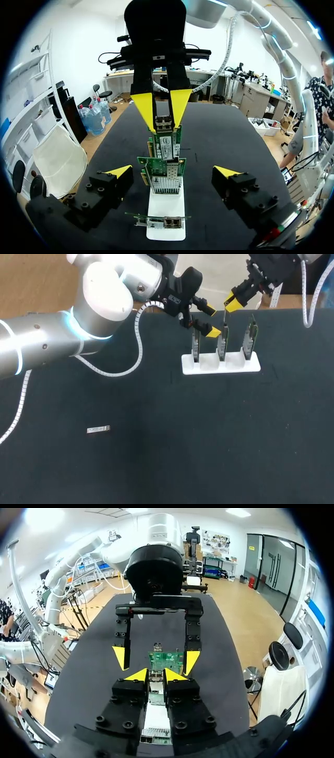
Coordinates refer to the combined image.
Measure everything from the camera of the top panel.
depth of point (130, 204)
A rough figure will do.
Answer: It's about 198mm away.
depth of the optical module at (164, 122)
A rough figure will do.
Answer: It's about 110mm away.
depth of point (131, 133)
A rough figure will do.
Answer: It's about 412mm away.
